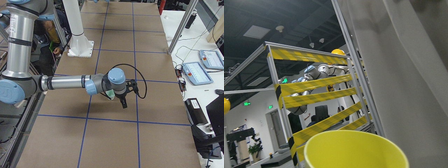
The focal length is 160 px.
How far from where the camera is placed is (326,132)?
15.8 centimetres

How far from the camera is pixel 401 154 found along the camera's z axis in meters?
0.137

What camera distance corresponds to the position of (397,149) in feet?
0.466
